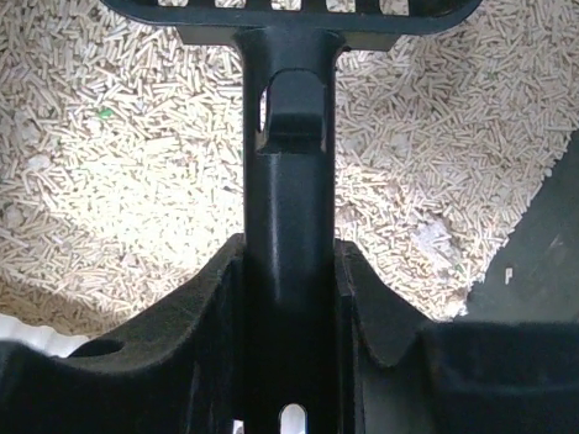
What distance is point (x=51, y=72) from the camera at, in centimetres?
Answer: 18.8 centimetres
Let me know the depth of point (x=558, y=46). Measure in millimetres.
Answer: 202 millimetres
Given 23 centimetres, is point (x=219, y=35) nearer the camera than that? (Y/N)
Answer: Y
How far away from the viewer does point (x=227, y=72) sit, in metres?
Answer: 0.193 metres
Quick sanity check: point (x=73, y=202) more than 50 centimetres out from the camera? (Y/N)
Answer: N
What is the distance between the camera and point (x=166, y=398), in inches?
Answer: 2.5 inches
